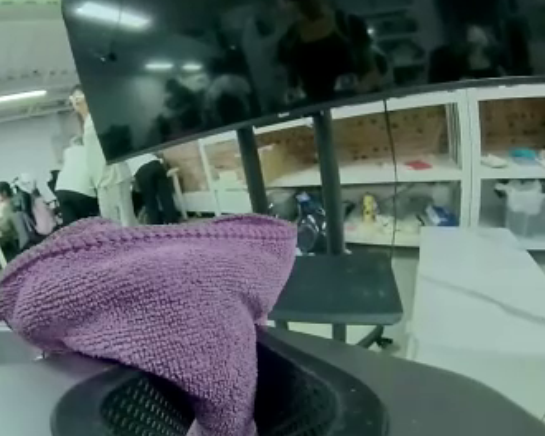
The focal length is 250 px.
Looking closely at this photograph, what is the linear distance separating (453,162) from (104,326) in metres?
1.961

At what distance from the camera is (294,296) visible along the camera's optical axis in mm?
573

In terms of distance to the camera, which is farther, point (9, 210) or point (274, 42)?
point (9, 210)

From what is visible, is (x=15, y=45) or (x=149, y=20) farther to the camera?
(x=15, y=45)

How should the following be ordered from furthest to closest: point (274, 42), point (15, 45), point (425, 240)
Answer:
point (15, 45) > point (425, 240) > point (274, 42)

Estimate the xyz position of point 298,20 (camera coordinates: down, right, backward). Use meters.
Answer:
(-0.371, 0.062, -0.397)

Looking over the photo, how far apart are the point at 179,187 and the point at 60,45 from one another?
2796 mm

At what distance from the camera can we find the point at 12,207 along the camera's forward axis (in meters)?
1.826

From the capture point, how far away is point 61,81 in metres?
3.042

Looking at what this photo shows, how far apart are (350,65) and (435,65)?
0.152 m

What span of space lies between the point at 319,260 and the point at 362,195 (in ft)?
5.695

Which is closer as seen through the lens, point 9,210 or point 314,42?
point 314,42

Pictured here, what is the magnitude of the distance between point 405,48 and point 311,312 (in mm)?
536

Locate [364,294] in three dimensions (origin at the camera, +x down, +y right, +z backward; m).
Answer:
(0.168, 0.203, -0.539)

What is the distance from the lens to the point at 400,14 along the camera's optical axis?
0.345 meters

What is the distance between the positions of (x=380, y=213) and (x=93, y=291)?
208.0 centimetres

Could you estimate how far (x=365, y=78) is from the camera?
0.415 m

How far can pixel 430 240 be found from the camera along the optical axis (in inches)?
48.30

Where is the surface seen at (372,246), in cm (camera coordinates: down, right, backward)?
(22.9, 78.4, -193.9)

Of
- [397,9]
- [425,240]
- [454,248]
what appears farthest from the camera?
[425,240]

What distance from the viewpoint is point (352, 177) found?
64.53 inches

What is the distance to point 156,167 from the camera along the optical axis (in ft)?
8.329

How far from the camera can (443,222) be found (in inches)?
61.83
